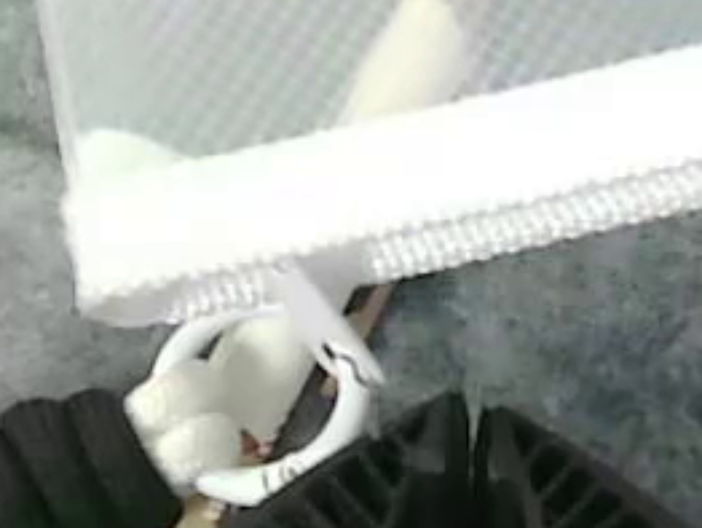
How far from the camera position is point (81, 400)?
0.13 m

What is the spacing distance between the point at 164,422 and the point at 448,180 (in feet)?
0.15

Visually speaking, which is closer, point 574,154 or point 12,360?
point 574,154

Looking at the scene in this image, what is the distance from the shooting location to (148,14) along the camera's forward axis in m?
0.15

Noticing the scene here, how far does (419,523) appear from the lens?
12.0 cm

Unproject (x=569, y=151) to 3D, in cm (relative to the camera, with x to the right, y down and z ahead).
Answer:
(1.9, -1.0, 10.6)

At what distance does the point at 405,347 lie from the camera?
13.9cm

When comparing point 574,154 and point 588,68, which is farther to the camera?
point 588,68

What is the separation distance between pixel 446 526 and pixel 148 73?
0.207 ft

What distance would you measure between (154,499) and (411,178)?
48mm

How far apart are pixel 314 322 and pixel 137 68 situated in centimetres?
3.8

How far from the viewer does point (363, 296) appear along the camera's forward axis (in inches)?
5.49

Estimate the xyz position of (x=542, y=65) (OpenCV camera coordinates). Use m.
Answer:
(0.022, -0.023, 0.138)

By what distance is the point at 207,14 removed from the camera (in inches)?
5.73

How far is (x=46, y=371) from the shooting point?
5.83 inches

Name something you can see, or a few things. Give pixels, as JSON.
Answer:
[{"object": "small metal zip ring", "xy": [242, 406]}]

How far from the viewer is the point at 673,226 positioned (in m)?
0.13
